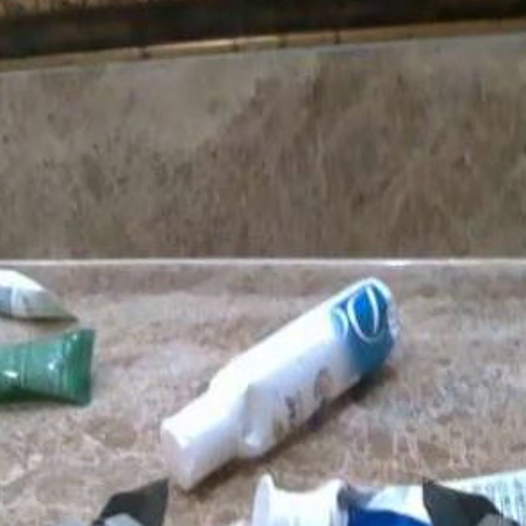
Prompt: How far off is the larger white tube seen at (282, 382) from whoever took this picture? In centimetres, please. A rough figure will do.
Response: 29 cm

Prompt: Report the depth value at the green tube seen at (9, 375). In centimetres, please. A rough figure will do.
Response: 34 cm

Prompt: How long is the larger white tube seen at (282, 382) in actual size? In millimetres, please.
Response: 140 mm

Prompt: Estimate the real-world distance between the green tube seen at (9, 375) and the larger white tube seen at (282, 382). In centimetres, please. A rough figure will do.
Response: 17 cm

